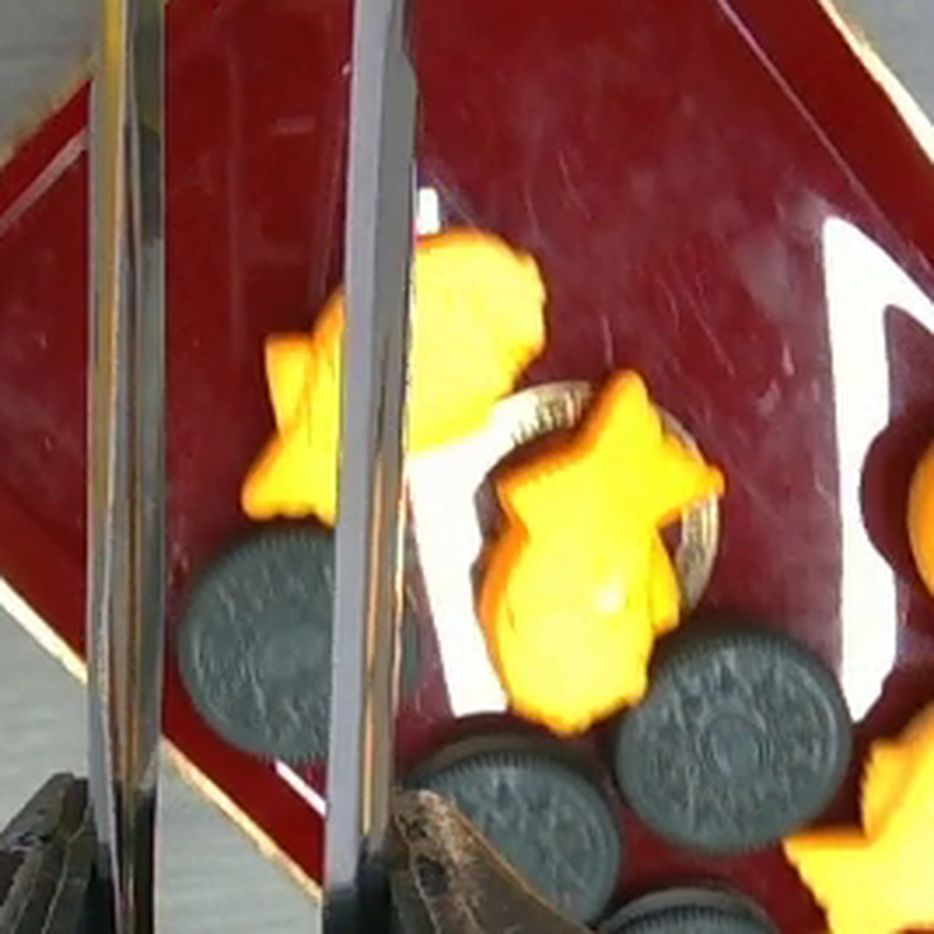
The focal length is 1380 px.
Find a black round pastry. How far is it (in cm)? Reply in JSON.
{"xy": [732, 753], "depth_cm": 25.9}
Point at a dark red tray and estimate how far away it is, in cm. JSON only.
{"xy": [662, 113], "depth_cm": 23.5}
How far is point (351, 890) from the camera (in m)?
0.11
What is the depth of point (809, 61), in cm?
22.6
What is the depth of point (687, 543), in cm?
25.8
